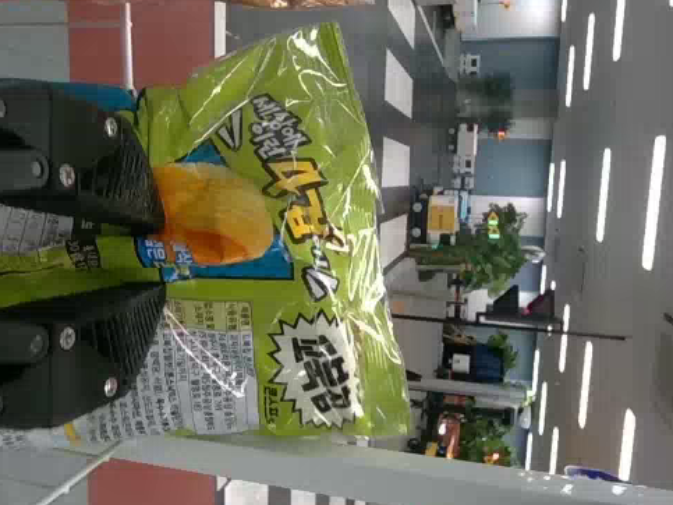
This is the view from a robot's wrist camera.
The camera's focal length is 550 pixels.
how far is it pixel (159, 394) to pixel (174, 353)
Give it in inches. Number only.
0.6

Camera distance of pixel (191, 251) (inches)? Number only.
7.1

How far from the camera would you say pixel (174, 353) is (inches)? Number only.
7.5

Would pixel (198, 300) be more than 3 inches from the camera in this shot? Yes or no?
Yes.

